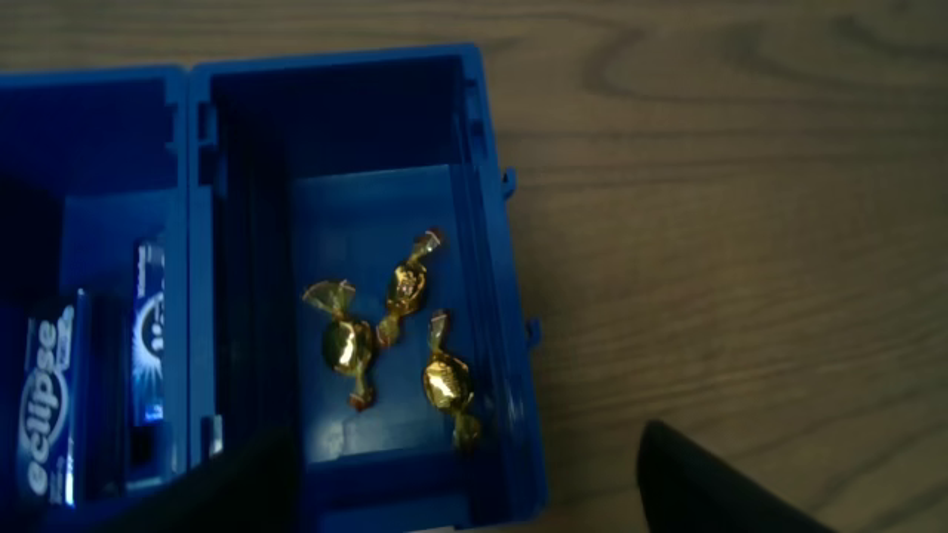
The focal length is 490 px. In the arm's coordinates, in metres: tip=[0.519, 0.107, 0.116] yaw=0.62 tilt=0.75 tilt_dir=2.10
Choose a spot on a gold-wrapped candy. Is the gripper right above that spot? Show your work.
Gold-wrapped candy: pixel (409, 279)
Where the gripper would land: (451, 407)
Gap right in the picture ~ -0.021 m
Gap up in the picture ~ 0.055 m
Picture right, in the arm's axes = (cos(yaw), sin(yaw)) = (cos(0.62), sin(0.62)) = (0.814, 0.581)
Picture up, in the arm's axes = (-sin(yaw), cos(yaw)) = (-0.581, 0.814)
Move = gap right * picture right + gap up * picture up = -0.021 * (0.814, 0.581) + 0.055 * (-0.581, 0.814) = (-0.049, 0.033) m
Goal = tip + move = (0.519, 0.107) + (-0.049, 0.033) = (0.470, 0.140) m
Distance to move = sqrt((-0.049)**2 + 0.033**2) = 0.059 m
Lined up (within 0.02 m)? 0.059 >= 0.02, so no
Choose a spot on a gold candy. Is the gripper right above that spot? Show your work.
Gold candy: pixel (347, 339)
Where the gripper would land: (451, 407)
Gap right in the picture ~ -0.047 m
Gap up in the picture ~ 0.027 m
Picture right, in the arm's axes = (cos(yaw), sin(yaw)) = (cos(0.62), sin(0.62)) = (0.814, 0.581)
Picture up, in the arm's axes = (-sin(yaw), cos(yaw)) = (-0.581, 0.814)
Move = gap right * picture right + gap up * picture up = -0.047 * (0.814, 0.581) + 0.027 * (-0.581, 0.814) = (-0.054, -0.005) m
Goal = tip + move = (0.519, 0.107) + (-0.054, -0.005) = (0.465, 0.102) m
Distance to move = sqrt((-0.054)**2 + (-0.005)**2) = 0.054 m
Lined up (within 0.02 m)? 0.054 >= 0.02, so no
